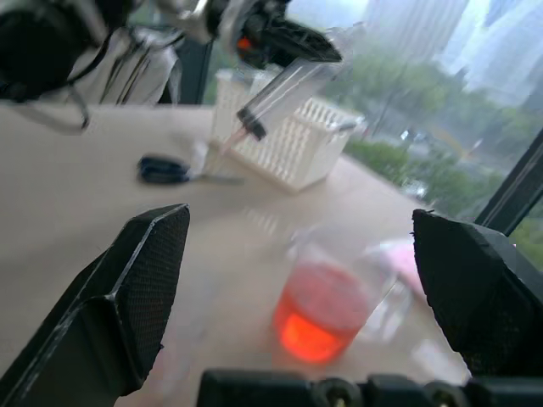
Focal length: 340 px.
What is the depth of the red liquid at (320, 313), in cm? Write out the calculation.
Physical size ≈ 7.3 cm
Edge pixels: (282, 294), (357, 332)
Size in pixels = sqrt((357 - 282)^2 + (332 - 294)^2) = 84 px
Distance from the camera = focal length * physical size / size in pixels = 340 * 7.3 / 84 = 29.5 cm
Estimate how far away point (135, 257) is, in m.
0.067
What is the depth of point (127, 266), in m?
0.065
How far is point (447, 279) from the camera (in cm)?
8.2
